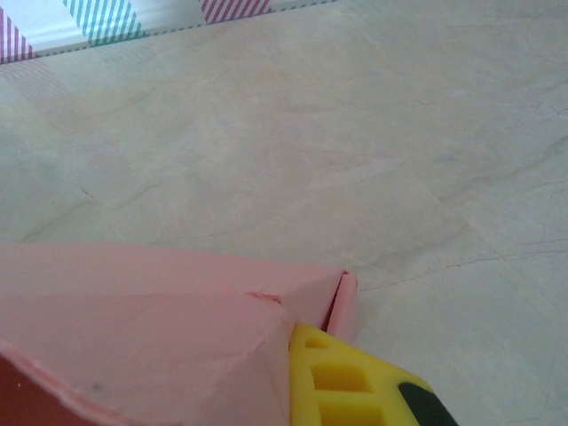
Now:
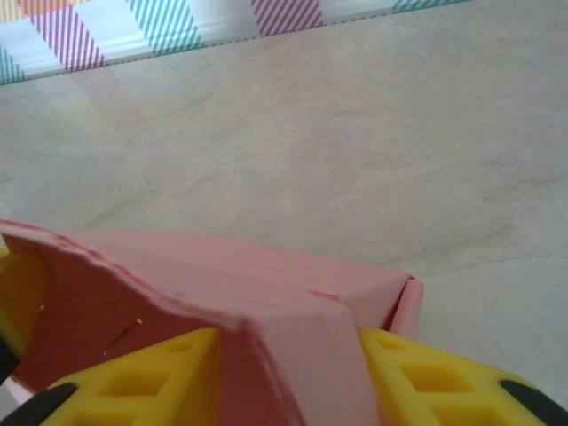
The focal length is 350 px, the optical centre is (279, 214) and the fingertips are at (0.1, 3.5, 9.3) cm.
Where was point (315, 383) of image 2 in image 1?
out of view
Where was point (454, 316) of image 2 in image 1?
[414, 328]
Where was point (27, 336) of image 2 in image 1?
out of view
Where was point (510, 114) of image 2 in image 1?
[463, 107]
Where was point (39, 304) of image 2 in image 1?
out of view
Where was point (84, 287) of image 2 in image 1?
out of view
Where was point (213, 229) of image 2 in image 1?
[158, 243]
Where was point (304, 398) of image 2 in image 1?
out of view
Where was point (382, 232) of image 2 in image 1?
[338, 239]
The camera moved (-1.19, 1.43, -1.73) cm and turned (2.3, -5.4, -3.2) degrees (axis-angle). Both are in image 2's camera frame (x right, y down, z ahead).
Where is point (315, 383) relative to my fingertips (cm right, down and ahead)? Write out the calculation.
Same point in image 1: out of view, so can't triangulate
Estimated depth ≈ 8.4 cm
Right of the camera = (x - centre x) × depth / focal length = (315 - 279) × 8.4 / 350 = 0.9 cm
Down from the camera = (y - centre y) × depth / focal length = (383 - 214) × 8.4 / 350 = 4.1 cm
From the fingertips = (right, down, depth) - fingertips = (0.9, 4.1, 8.4) - (0.1, 3.5, 9.3) = (0.8, 0.6, -0.9) cm
Between the fingers? yes
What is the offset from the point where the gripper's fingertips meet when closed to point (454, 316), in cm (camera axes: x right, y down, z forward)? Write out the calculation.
Same point in image 1: (414, 328)
Lens distortion: small
Corrected for the turn = (414, 328) rotated by (-2.3, 5.4, 3.2) degrees = (448, 358)
Shift in y = 358 - 316 = 42 px
Pixels from centre = 358 - 214 = 144 px
Depth = (focal length × move down - pixels from centre × move ahead) / shift = (350 × 1.43 - 144 × (-1.73)) / 42 = (500.5 - (-249.12)) / 42 = 749.62 / 42 = 17.8 cm
Right of the camera ≈ 9.0 cm
Down from the camera ≈ 5.3 cm
From the fingertips = (right, down, depth) - fingertips = (9.0, 5.3, 17.8) - (0.1, 3.5, 9.3) = (8.9, 1.8, 8.5) cm
Between the fingers? no
